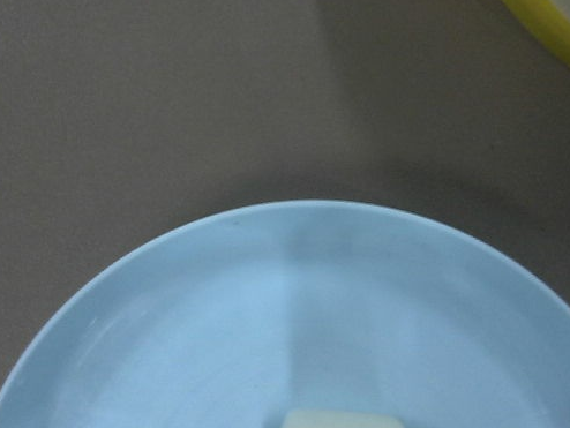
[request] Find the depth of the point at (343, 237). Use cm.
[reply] Roughly 15.3 centimeters from the viewpoint.
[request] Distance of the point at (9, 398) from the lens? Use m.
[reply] Roughly 0.146 meters.
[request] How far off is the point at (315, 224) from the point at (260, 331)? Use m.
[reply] About 0.038 meters apart.
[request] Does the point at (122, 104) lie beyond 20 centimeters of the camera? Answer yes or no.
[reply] No.
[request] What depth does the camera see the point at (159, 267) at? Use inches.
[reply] The point at (159, 267) sits about 5.9 inches away.
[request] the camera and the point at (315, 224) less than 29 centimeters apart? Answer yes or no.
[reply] Yes.
